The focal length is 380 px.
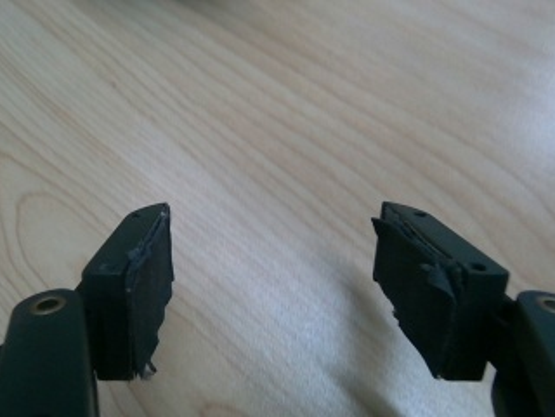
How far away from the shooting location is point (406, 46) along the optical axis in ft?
0.610

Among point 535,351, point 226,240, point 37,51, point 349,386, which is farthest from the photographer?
point 37,51

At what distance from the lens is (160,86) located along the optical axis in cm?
16.6

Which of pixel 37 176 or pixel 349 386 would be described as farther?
pixel 37 176

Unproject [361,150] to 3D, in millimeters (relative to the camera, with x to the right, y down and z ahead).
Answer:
(32, -23, 151)

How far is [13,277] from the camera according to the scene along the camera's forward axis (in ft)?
0.381

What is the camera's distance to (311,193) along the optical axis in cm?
13.9

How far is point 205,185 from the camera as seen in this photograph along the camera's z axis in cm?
13.9

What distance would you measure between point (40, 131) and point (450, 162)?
0.165m

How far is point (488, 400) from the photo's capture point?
4.20 inches

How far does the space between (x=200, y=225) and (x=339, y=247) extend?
48mm

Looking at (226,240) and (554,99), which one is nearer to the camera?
(226,240)

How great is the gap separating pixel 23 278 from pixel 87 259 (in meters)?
0.021

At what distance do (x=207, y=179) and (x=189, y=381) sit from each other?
7.0 centimetres

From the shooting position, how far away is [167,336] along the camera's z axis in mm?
110

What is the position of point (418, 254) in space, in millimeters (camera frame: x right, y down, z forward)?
(29, 10, 81)

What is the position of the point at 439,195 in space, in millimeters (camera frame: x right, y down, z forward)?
(58, -5, 141)

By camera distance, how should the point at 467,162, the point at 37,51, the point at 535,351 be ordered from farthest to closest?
the point at 37,51 → the point at 467,162 → the point at 535,351

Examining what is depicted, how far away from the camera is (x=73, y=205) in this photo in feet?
0.431

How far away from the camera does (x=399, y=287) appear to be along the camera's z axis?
0.089 metres

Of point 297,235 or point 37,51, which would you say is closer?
point 297,235

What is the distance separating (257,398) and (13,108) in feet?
0.514
